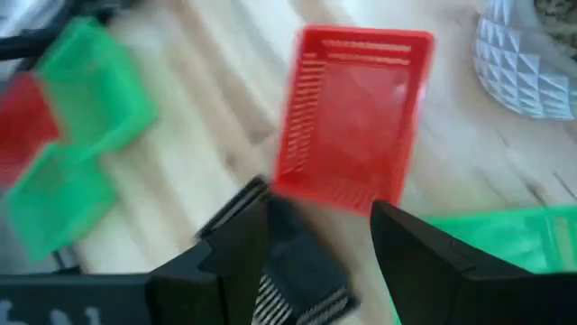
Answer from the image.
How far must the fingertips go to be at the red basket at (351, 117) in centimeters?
Distance is 21.5 centimetres.
